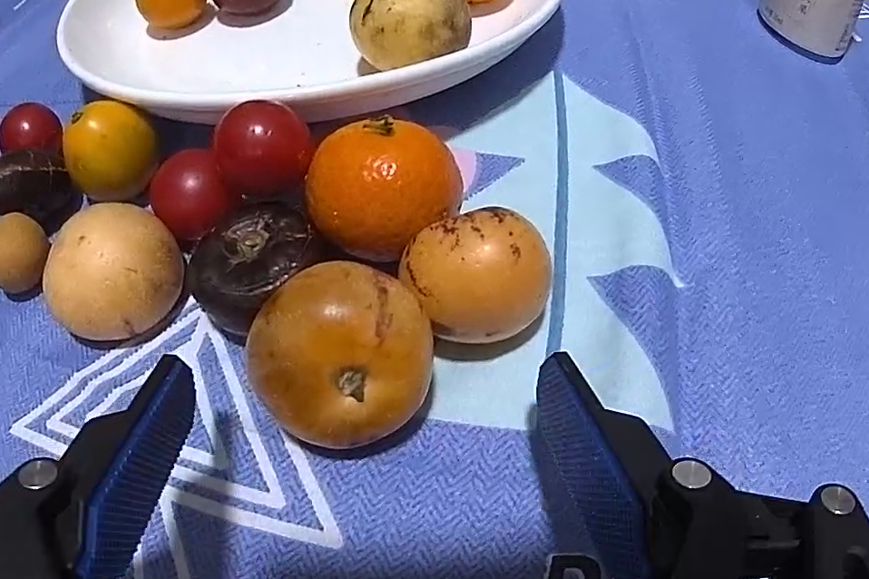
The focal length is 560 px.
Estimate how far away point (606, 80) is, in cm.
22.7
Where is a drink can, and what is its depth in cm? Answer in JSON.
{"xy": [795, 8], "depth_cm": 23.1}
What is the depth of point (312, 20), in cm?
26.2
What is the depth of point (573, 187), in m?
0.188
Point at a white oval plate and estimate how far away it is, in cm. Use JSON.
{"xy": [297, 53], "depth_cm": 24.1}
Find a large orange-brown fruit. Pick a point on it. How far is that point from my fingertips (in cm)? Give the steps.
Where the fingertips would meet: at (372, 370), depth ≈ 12.9 cm
Large orange-brown fruit: at (342, 348), depth ≈ 11.6 cm
Ahead = object depth - fingertip depth = 11.6 - 12.9 = -1.3 cm
Right of the fingertips ≈ -0.7 cm
Down from the fingertips ≈ -0.9 cm
Straight-line distance = √(ahead² + right² + down²) = √((-1.3)² + (-0.7)² + (-0.9)²) = 1.7 cm
